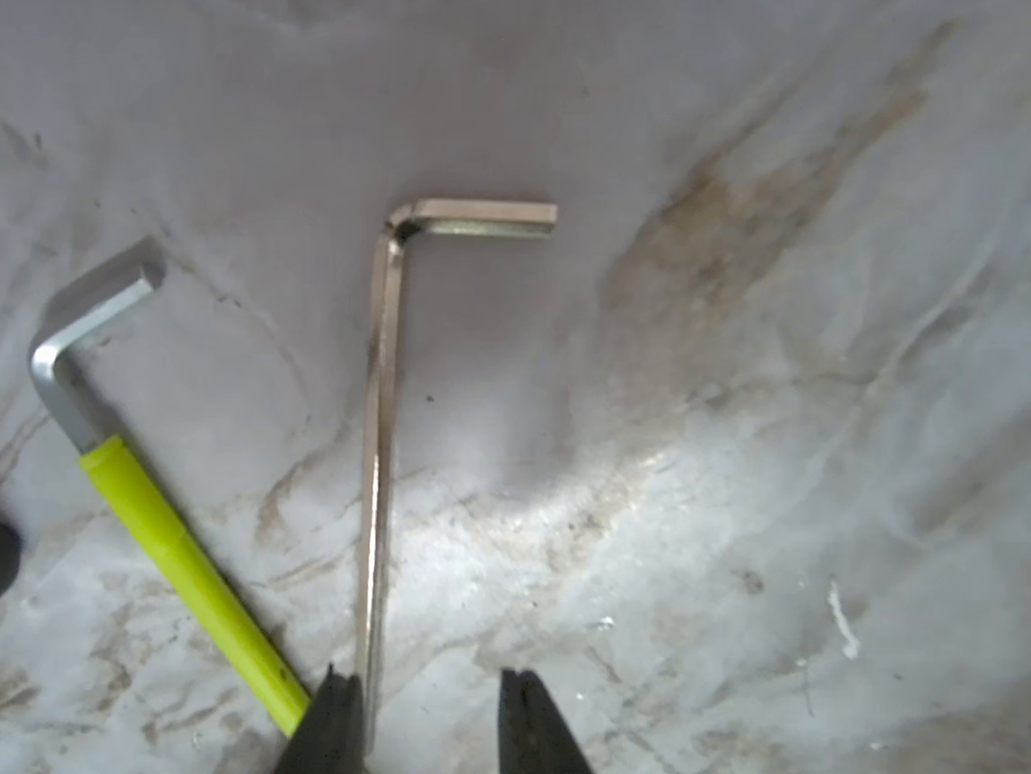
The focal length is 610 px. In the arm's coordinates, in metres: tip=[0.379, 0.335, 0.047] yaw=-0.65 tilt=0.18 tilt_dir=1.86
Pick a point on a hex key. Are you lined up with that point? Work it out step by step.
Hex key: pixel (437, 215)
Spot straight below the gripper: (459, 579)
Offset right in the image ≈ -0.005 m
Offset up in the image ≈ 0.066 m
Image right, in the arm's axes = (cos(yaw), sin(yaw)) = (cos(-0.65), sin(-0.65)) = (0.796, -0.605)
Image up, in the arm's axes = (-sin(yaw), cos(yaw)) = (0.605, 0.796)
Move = offset right × image right + offset up × image up = -0.005 × (0.796, -0.605) + 0.066 × (0.605, 0.796) = (0.036, 0.056) m
Goal = tip + move = (0.379, 0.335) + (0.036, 0.056) = (0.415, 0.391) m
Length of the move = √(0.036² + 0.056²) = 0.067 m
Lined up (within 0.02 m)? 0.067 ≥ 0.02, so no
